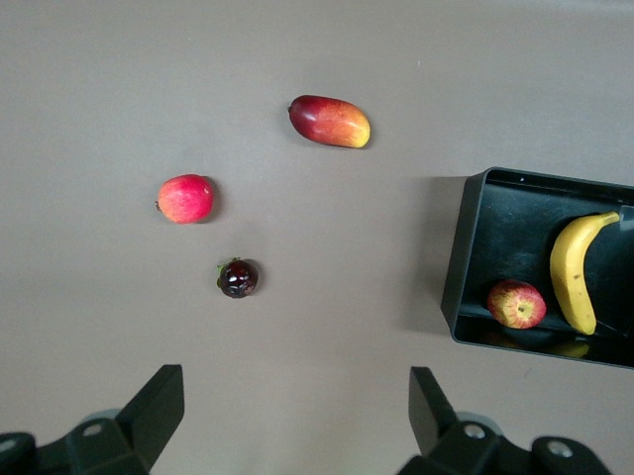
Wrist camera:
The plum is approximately 2.2 inches in width.
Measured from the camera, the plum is 23.1 inches away.
